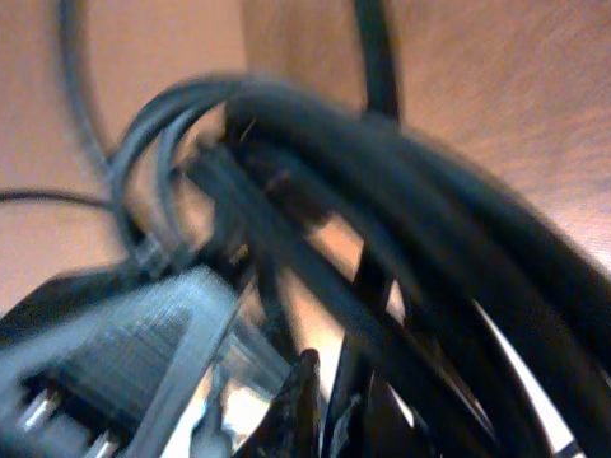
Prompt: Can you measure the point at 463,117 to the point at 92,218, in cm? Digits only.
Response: 70.9

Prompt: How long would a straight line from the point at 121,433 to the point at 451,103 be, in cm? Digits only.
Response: 26.4

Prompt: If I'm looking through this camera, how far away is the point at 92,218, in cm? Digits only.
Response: 77.8

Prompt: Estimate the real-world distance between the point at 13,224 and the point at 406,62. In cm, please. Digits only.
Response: 73.0

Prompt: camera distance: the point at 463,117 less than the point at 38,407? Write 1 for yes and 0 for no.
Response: 0

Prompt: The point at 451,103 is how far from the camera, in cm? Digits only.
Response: 28.0

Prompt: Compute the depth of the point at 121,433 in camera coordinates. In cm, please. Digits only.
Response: 12.7

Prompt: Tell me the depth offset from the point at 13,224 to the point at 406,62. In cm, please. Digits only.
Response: -42.5

